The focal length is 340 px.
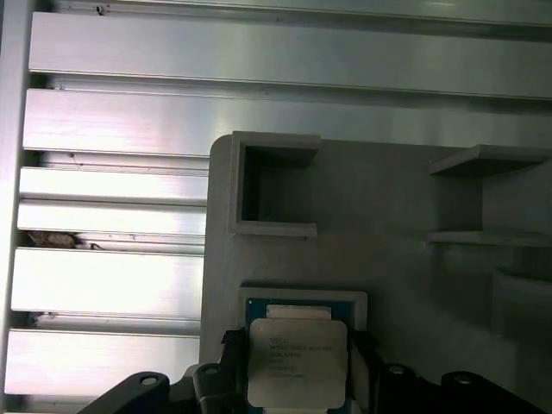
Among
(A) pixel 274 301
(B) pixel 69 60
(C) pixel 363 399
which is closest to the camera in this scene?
(C) pixel 363 399

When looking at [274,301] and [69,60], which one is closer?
[274,301]

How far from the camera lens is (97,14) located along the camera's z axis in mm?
176

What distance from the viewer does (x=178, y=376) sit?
0.544 feet

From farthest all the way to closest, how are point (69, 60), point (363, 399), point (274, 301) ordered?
point (69, 60), point (274, 301), point (363, 399)

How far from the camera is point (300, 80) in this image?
0.571ft

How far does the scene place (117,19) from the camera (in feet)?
0.57

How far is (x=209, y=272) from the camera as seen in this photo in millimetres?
163

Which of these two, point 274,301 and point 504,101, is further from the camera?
point 504,101

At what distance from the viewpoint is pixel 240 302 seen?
152mm

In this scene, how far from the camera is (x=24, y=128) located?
17.0 centimetres

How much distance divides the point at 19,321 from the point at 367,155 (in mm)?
191

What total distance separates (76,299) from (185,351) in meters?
0.06

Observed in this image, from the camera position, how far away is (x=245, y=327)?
14.9 centimetres

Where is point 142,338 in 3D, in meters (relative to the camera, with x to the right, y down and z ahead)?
(-0.065, 0.063, 0.166)

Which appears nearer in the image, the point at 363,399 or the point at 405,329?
the point at 363,399

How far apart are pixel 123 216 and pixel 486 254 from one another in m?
0.18

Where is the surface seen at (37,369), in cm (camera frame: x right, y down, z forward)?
(-11.7, 7.7, 16.5)

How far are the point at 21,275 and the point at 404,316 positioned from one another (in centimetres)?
18.9

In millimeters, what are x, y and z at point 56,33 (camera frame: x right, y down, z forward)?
(-112, -91, 172)

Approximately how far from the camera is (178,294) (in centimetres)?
16.8

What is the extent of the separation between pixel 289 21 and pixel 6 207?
17.1 cm

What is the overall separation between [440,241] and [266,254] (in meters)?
0.08
